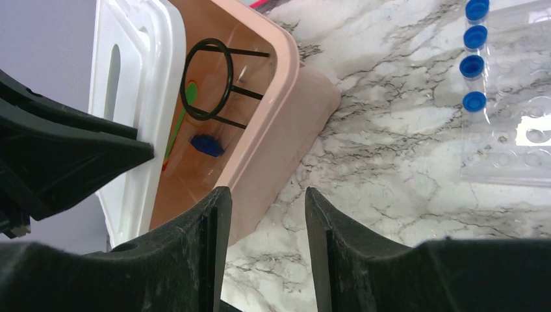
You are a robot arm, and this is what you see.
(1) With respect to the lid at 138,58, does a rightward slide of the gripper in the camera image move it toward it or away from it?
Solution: Away from it
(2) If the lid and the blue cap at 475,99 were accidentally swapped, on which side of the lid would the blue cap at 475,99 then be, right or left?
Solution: Left
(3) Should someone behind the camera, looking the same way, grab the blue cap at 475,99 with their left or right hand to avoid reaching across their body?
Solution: Right
